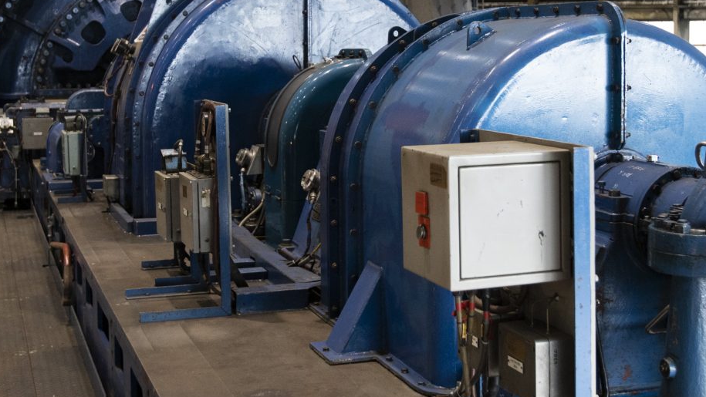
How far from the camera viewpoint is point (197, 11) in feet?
22.7

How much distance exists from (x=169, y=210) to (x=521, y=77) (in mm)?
2374

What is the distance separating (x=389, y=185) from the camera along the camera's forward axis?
166 inches

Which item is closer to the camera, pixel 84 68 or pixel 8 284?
pixel 8 284

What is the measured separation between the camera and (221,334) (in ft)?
15.2

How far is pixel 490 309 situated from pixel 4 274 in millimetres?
5785

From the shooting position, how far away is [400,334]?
413 centimetres

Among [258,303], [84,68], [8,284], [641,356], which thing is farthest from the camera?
[84,68]

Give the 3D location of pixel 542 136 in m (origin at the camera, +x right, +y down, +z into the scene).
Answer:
(0.68, -0.22, 3.86)

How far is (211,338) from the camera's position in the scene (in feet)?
15.1

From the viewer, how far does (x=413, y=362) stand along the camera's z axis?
4.02 meters

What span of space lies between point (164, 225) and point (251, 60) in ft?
5.70

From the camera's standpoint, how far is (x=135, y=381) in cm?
462

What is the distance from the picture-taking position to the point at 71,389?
564cm

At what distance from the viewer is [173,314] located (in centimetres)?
490

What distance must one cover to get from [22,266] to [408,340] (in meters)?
5.18

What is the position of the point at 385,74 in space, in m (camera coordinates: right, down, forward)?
(0.14, -0.54, 4.65)

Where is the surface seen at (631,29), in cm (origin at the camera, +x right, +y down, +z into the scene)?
(103, -63, 397)

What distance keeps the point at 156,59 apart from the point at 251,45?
0.65 m

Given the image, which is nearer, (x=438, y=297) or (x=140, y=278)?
(x=438, y=297)

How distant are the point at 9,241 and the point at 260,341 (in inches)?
214

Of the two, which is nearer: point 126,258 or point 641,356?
point 641,356

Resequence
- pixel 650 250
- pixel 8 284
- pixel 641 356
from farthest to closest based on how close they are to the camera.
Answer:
pixel 8 284, pixel 641 356, pixel 650 250
